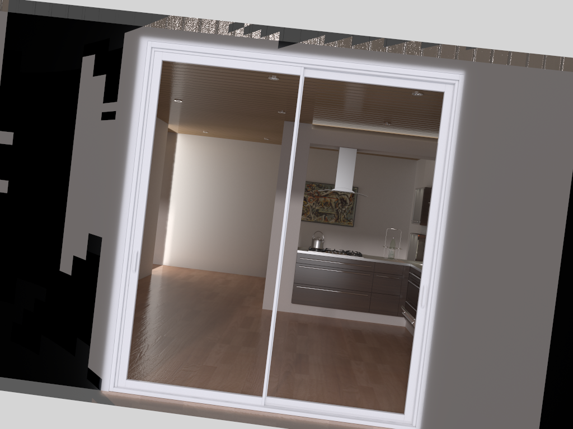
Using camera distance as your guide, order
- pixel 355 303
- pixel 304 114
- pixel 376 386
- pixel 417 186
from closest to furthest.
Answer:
pixel 376 386 → pixel 304 114 → pixel 355 303 → pixel 417 186

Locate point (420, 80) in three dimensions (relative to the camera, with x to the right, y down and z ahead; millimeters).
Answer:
(971, -975, 3596)

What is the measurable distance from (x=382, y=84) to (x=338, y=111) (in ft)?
7.54

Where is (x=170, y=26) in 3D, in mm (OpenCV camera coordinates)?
(-840, -1370, 3609)

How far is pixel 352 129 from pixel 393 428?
440 cm

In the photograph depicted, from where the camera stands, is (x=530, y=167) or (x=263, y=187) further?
(x=263, y=187)

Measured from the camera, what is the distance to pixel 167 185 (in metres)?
10.1

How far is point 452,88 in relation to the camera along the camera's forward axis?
3598 millimetres

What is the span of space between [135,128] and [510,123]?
270 centimetres

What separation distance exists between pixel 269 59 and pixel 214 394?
2.50m

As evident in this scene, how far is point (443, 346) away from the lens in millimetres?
3577

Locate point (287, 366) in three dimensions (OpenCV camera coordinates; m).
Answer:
(0.01, 1.45, 4.71)

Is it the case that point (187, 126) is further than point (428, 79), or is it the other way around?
point (187, 126)

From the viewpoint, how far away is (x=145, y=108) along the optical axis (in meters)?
3.65

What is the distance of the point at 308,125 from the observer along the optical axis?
23.0 feet

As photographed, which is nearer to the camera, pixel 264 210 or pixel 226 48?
pixel 226 48

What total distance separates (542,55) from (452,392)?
98.2 inches

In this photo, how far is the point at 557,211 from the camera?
3.53m

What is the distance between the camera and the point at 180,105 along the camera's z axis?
6.75 m

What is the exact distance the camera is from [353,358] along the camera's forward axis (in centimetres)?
522

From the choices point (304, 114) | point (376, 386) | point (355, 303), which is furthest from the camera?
point (355, 303)

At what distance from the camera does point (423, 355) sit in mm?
3604

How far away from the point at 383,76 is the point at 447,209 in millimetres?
1073
